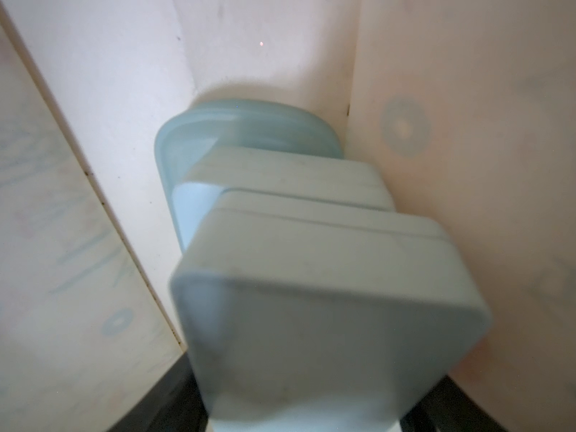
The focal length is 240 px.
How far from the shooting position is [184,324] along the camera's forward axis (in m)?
0.059

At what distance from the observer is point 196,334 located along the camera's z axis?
0.198ft

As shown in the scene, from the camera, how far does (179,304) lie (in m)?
0.055

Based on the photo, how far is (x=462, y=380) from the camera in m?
0.122

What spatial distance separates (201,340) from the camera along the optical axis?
0.203 feet

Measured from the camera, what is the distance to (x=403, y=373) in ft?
0.208

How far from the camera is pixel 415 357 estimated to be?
59 mm

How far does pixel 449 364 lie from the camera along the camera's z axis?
2.35 inches
